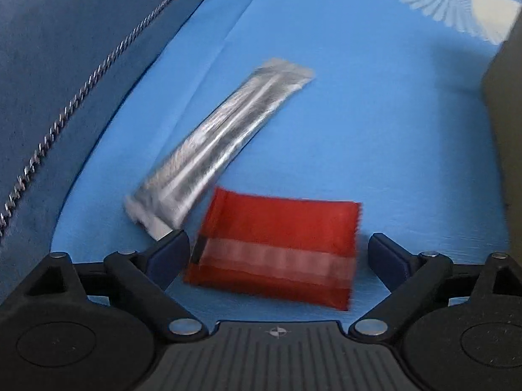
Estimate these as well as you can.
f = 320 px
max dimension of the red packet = 8 centimeters
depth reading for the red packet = 15 centimeters
